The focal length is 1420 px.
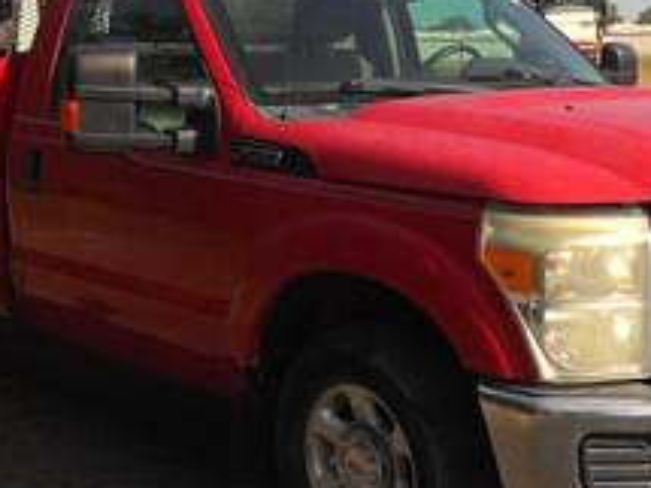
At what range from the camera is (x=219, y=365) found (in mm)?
4756

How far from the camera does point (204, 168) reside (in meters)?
4.67

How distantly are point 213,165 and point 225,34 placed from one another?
49 cm

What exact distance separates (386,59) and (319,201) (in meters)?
1.05

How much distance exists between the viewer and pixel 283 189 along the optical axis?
4.33m

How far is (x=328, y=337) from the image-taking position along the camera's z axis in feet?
13.9

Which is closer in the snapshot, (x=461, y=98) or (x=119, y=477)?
(x=461, y=98)

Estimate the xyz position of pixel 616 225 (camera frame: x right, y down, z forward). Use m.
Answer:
(0.74, -0.05, 3.61)

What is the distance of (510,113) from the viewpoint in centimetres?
424

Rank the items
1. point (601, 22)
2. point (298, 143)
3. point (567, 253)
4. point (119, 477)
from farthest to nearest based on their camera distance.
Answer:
point (601, 22) > point (119, 477) > point (298, 143) > point (567, 253)

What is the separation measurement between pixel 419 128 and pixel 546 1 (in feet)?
113

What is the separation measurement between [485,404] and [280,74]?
155 cm

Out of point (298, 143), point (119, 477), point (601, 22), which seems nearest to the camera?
point (298, 143)

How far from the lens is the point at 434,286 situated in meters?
3.79

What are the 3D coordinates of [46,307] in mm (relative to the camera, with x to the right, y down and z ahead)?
(-1108, 253, 5635)

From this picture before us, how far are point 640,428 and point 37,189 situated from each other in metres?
2.82

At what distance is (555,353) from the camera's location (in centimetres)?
363

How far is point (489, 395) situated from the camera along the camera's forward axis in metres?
3.69

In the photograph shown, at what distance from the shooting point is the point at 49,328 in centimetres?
567

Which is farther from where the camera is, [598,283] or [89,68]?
[89,68]

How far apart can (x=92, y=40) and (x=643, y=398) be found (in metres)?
2.70

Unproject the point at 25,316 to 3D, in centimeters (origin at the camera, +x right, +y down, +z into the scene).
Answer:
(-123, 30, 579)
